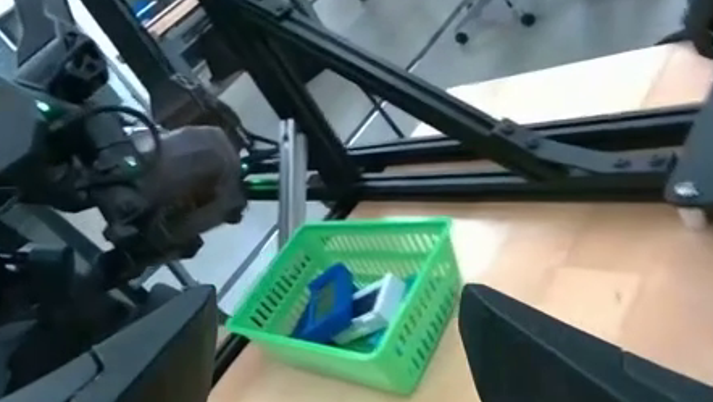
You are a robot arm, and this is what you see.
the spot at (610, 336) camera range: 29.2 cm
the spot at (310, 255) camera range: 43.9 cm
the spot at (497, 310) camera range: 9.4 cm
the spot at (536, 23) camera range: 277.7 cm
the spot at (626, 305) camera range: 30.2 cm
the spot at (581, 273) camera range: 33.5 cm
